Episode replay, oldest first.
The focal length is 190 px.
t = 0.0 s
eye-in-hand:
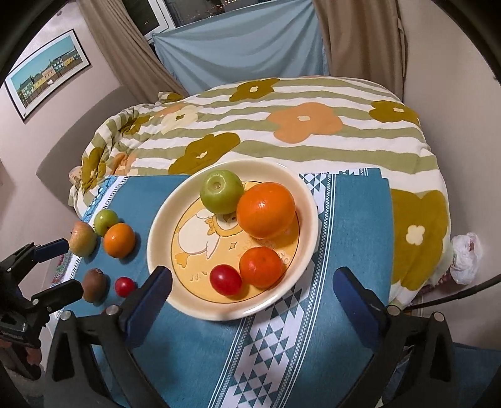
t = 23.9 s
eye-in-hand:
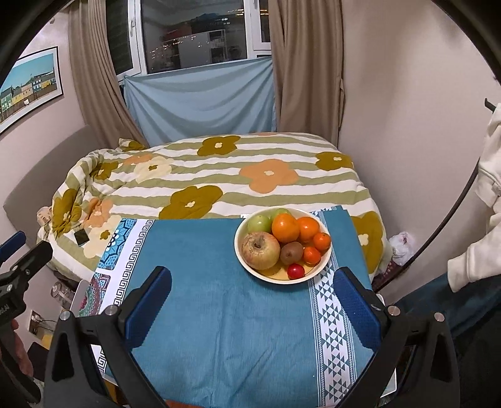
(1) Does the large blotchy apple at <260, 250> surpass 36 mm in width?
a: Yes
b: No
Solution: a
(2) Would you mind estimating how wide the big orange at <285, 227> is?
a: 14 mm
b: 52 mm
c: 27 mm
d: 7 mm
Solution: b
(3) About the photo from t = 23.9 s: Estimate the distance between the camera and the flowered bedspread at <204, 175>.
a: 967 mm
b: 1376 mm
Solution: a
